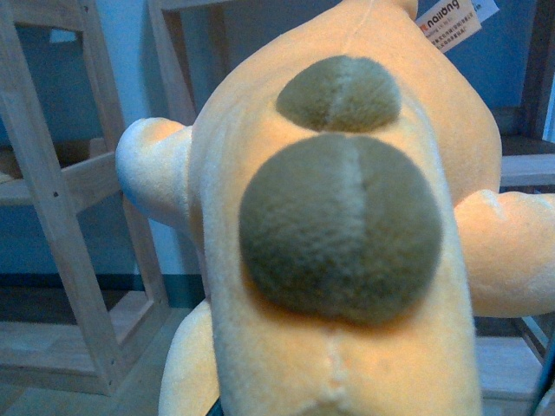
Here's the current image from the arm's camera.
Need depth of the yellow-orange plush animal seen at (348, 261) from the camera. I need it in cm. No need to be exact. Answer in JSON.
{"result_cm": 5}
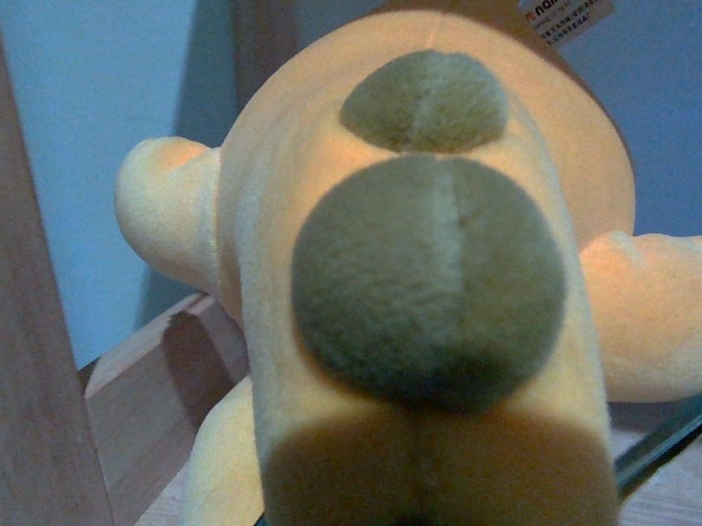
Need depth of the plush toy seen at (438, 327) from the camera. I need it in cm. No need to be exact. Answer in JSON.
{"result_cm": 5}
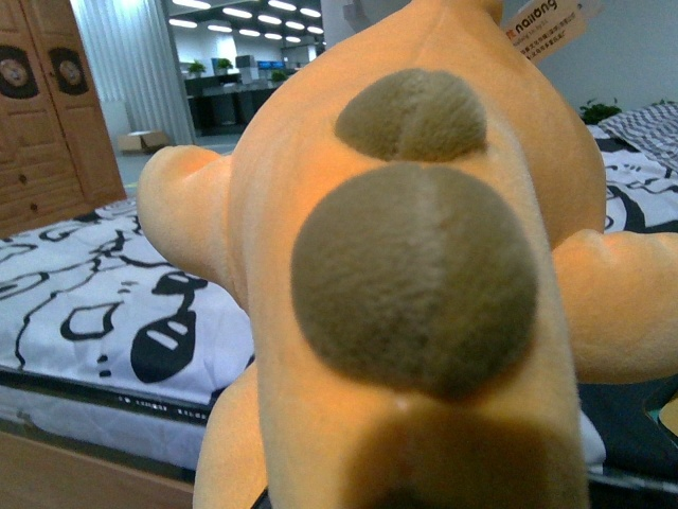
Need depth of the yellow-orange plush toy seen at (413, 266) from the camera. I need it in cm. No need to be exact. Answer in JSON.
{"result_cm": 5}
